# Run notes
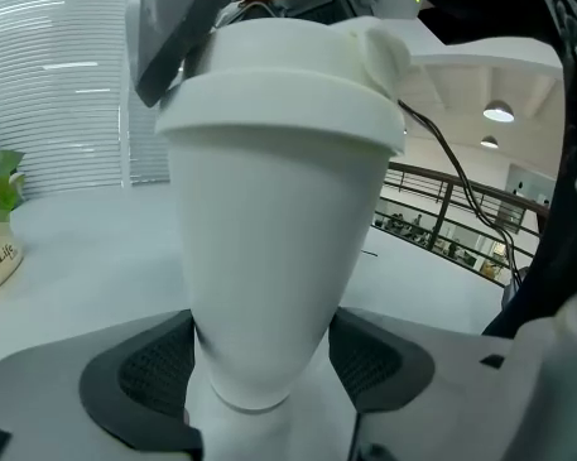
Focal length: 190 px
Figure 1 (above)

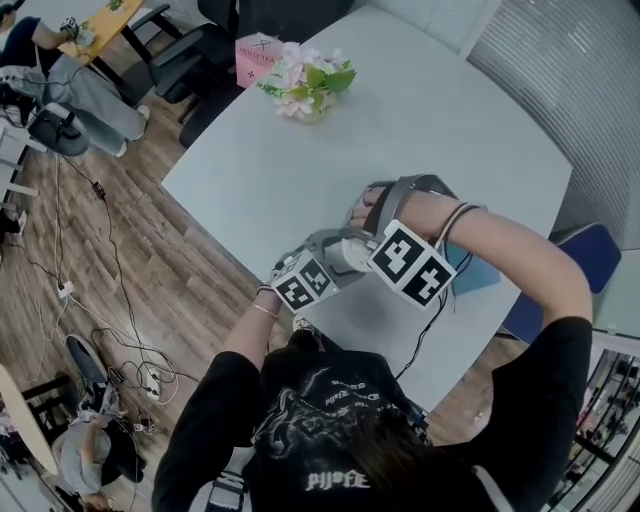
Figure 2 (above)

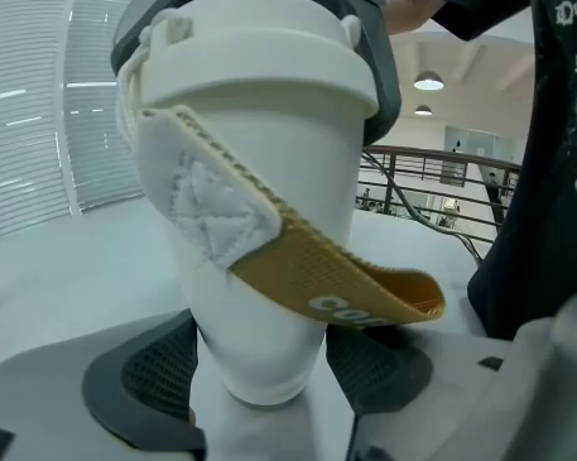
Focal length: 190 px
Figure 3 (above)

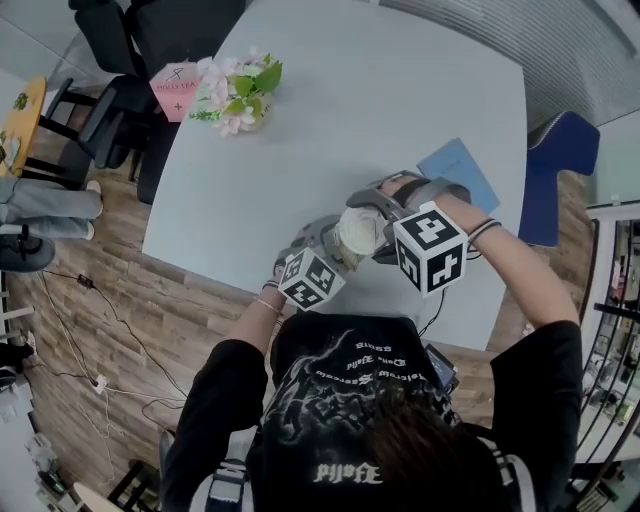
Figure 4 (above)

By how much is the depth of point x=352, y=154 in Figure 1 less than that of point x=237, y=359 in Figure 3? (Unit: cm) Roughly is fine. 3 cm.
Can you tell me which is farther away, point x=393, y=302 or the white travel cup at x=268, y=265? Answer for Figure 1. Point x=393, y=302.
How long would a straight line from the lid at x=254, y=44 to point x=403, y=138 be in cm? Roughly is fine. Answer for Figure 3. ~370 cm.
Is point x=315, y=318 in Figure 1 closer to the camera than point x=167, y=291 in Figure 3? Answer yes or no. Yes.
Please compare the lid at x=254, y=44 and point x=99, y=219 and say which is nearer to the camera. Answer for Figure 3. The lid at x=254, y=44.
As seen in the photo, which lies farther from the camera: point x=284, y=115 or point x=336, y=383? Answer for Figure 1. Point x=336, y=383.
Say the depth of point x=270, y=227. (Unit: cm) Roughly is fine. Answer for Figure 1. ~4 cm.
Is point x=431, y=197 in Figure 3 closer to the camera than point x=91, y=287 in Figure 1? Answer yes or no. No.
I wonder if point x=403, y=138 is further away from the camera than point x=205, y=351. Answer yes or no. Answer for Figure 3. Yes.
